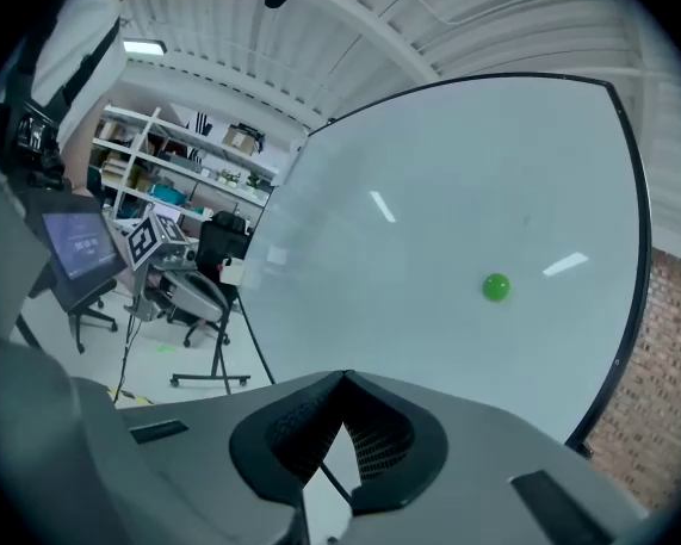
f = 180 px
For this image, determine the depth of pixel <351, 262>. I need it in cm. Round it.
34
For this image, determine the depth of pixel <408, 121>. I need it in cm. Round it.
33
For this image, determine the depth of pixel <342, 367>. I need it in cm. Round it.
28
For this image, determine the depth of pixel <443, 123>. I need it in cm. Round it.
26
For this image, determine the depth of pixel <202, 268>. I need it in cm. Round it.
151
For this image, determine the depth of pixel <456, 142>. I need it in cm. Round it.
24
